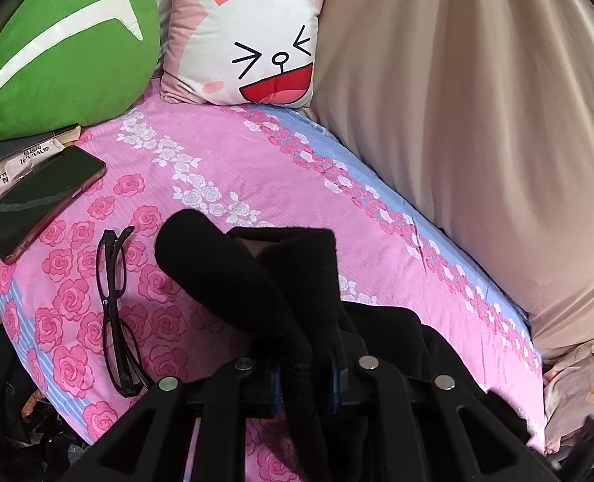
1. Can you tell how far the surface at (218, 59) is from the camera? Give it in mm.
~368 mm.
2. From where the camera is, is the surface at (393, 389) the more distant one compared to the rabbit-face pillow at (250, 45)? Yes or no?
No.
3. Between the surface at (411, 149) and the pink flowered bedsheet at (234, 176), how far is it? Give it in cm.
~40.0 cm.
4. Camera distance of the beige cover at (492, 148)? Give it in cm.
~36.1 cm.
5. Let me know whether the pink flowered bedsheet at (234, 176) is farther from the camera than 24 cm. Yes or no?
Yes.
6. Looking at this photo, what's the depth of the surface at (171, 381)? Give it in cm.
~6.5 cm.
